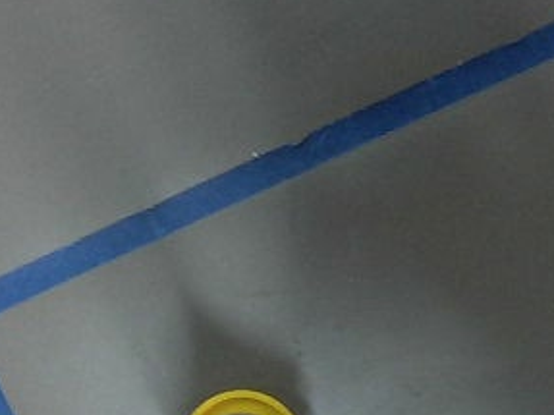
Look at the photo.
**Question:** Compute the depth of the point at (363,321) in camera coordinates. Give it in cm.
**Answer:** 27.8 cm

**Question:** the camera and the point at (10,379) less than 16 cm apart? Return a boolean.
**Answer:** False

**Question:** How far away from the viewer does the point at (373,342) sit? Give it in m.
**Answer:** 0.278 m

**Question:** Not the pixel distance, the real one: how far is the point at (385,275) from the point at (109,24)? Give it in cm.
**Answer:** 11.4 cm

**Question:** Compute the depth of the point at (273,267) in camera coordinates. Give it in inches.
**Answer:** 11.0 in

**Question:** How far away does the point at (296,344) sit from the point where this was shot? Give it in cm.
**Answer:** 27.9 cm

